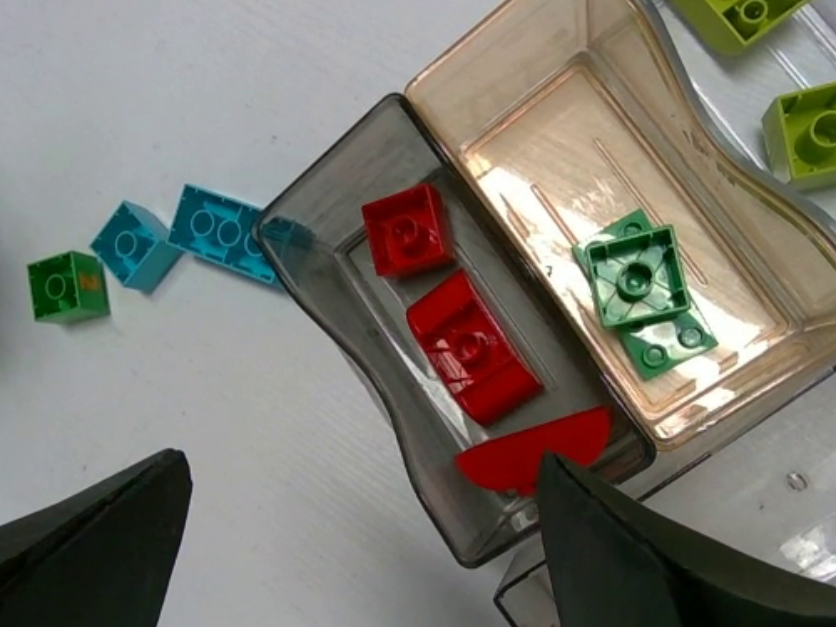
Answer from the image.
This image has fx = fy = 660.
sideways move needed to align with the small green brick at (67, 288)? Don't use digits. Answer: seventeen centimetres left
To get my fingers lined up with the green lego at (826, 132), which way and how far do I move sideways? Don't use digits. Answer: seventeen centimetres right
